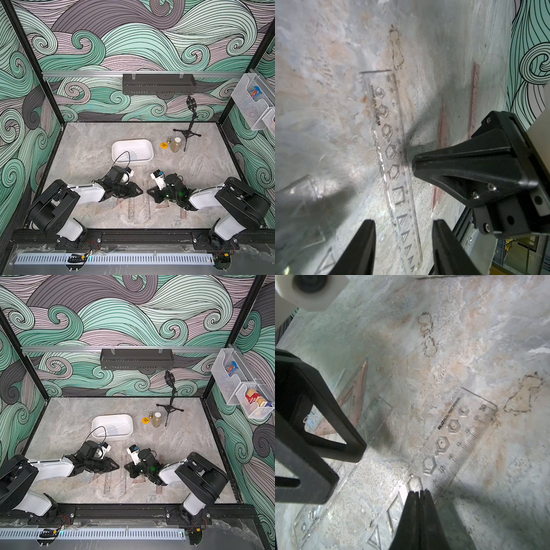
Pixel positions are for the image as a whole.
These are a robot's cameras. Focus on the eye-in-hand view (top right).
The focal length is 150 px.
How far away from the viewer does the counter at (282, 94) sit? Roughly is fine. The distance from the camera to the counter at (282, 94) is 7 cm.
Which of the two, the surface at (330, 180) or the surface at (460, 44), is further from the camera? Of the two, the surface at (330, 180) and the surface at (460, 44), the farther is the surface at (460, 44).
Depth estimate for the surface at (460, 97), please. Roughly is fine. The scene depth at the surface at (460, 97) is 23 cm.
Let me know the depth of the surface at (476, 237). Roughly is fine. The surface at (476, 237) sits 39 cm from the camera.
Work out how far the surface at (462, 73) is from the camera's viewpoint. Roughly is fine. By my estimate, the surface at (462, 73) is 23 cm from the camera.
